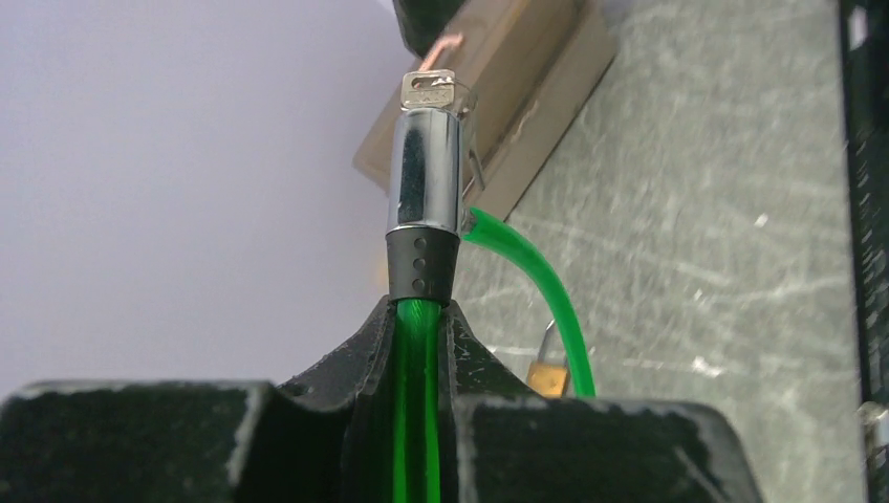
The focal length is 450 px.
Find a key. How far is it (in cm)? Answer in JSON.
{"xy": [430, 92], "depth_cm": 14.2}
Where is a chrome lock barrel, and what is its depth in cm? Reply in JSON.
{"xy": [424, 168], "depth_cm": 13.1}
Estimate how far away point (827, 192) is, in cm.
47.1
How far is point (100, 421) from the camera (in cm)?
3.3
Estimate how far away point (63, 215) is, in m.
0.575
